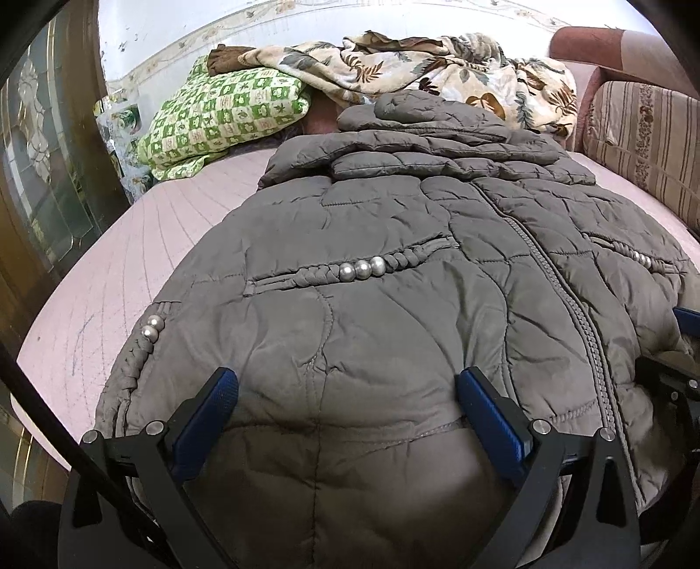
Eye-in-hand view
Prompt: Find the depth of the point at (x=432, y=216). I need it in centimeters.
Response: roughly 19.4 centimeters

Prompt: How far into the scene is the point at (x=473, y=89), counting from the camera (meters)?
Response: roughly 0.494 meters

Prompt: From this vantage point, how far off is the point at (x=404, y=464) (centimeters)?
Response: roughly 8.1 centimeters

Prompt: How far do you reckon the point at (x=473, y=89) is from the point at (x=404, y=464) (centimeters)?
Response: roughly 77.7 centimeters

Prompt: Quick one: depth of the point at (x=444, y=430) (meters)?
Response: roughly 0.087 meters

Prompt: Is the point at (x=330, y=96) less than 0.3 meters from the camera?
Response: no

